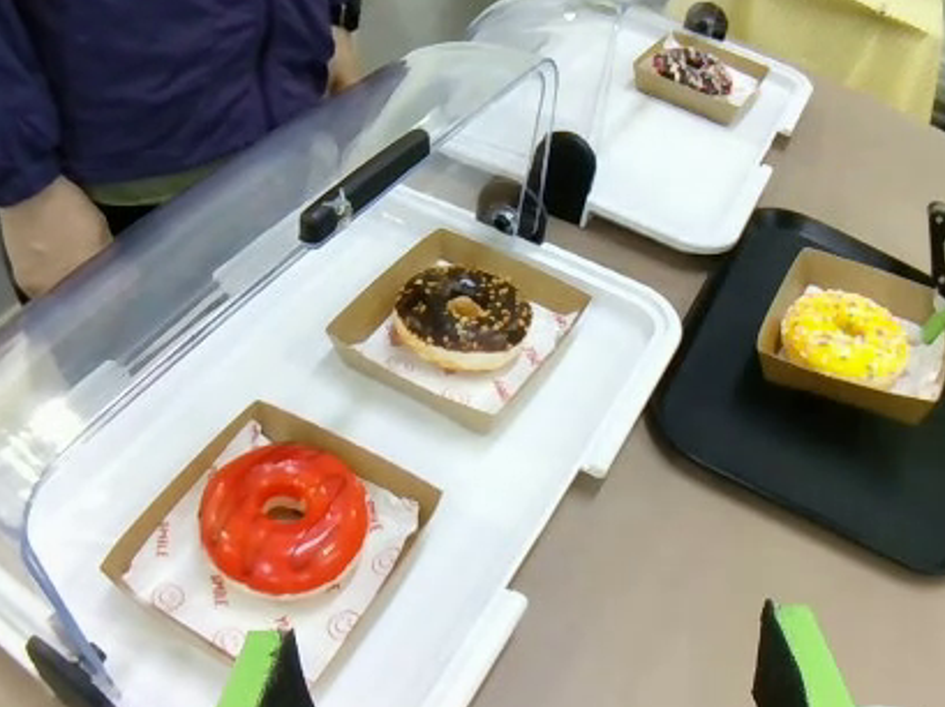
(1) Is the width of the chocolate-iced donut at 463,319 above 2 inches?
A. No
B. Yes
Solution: B
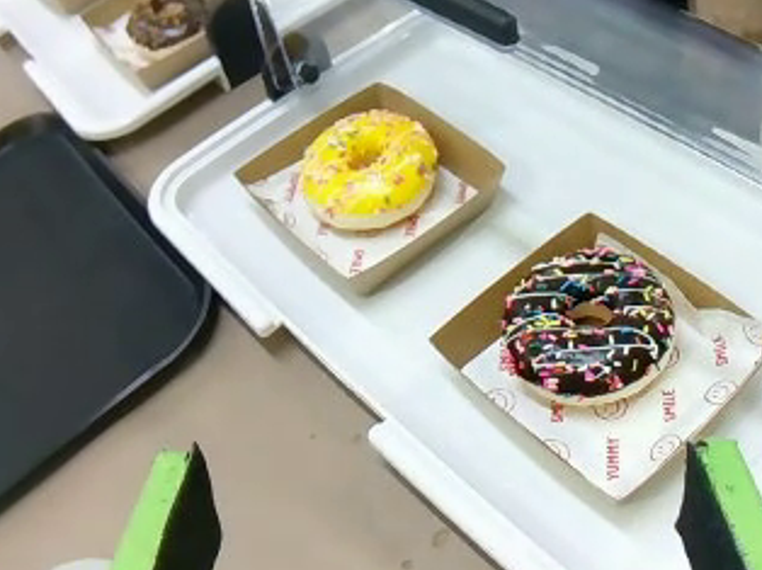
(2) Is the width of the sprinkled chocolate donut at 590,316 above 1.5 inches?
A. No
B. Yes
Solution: B
